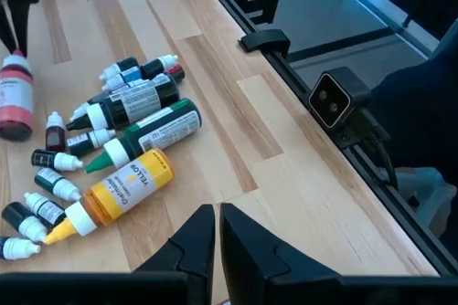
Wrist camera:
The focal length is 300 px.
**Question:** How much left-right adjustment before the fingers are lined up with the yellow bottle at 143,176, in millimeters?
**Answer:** Left: 51 mm.

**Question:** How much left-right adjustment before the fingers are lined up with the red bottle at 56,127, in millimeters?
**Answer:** Left: 148 mm.

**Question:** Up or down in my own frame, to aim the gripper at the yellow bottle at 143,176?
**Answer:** Down.

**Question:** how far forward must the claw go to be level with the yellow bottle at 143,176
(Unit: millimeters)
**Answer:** 138 mm.

